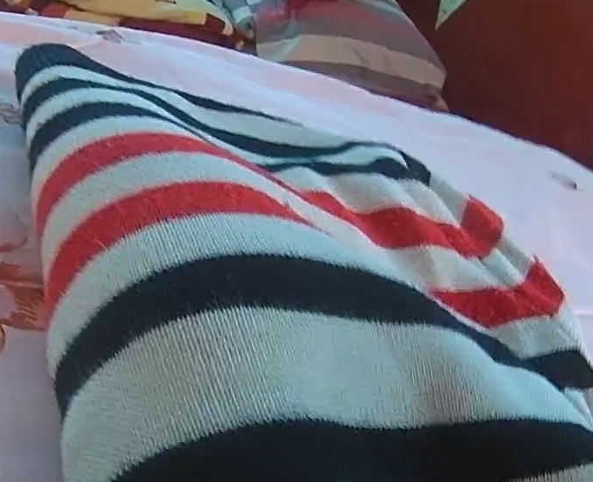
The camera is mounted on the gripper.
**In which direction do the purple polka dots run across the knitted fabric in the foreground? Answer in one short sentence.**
The knitted fabric has no purple polka dots; it has red, dark and pale stripes.

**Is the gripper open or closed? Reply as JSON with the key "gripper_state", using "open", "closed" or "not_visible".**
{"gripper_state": "not_visible"}

**How much distance separates the camera from the knit sweater located at (281,340), in mm? Roughly is fine. Use a full sentence.**
The distance from the camera to the knit sweater located at (281,340) comes out to 137mm.

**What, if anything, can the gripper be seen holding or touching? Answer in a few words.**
Nothing; no gripper in view

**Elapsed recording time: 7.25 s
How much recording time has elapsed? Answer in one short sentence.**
The elapsed recording time is 7.25 s.

**From this vantage point, how far off is the surface at (36,162), in mm? Roughly is fine. Use a full sentence.**
The surface at (36,162) appears at a camera distance of 208mm.

**Give me the range from the camera to the surface at (361,424). Report lengths in mm. Roughly is fine. Use a full sentence.**
From the lens, the surface at (361,424) is about 131mm away.

**Can you tell how far the spot located at (525,34) is from the camera, in mm? Roughly is fine. Use a full sentence.**
The photo places the spot located at (525,34) at a depth of 1505mm.

